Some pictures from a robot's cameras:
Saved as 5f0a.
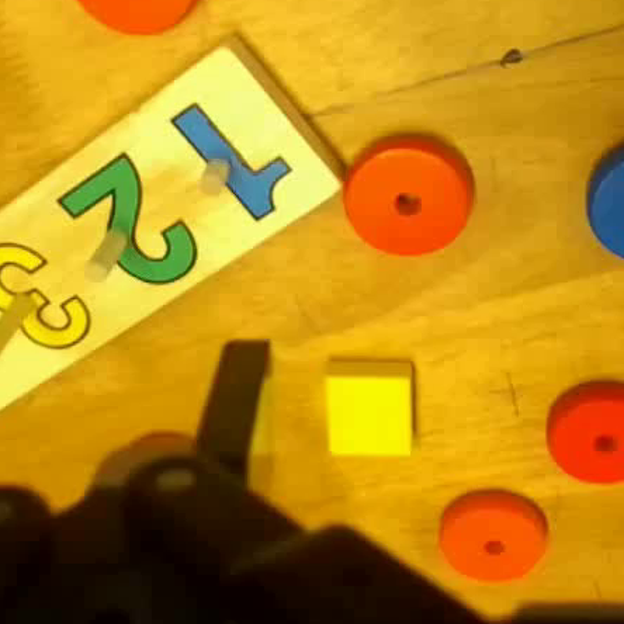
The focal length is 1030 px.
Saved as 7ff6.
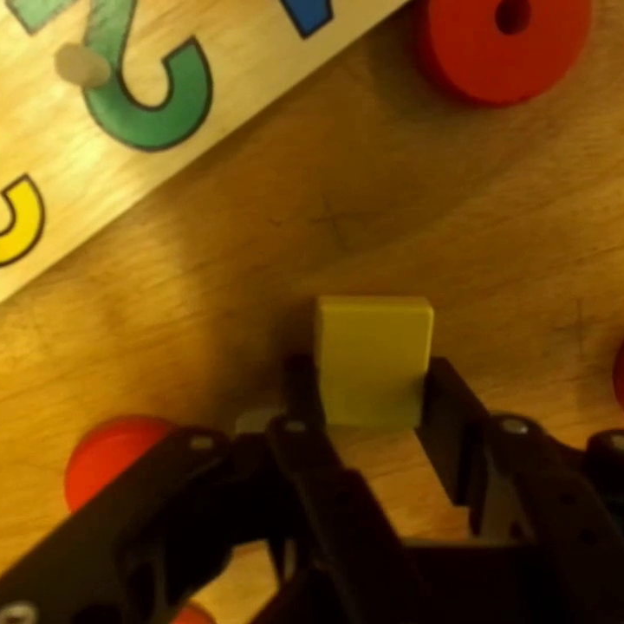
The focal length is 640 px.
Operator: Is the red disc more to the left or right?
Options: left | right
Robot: left
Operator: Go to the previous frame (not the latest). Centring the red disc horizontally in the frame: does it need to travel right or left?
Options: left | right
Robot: left
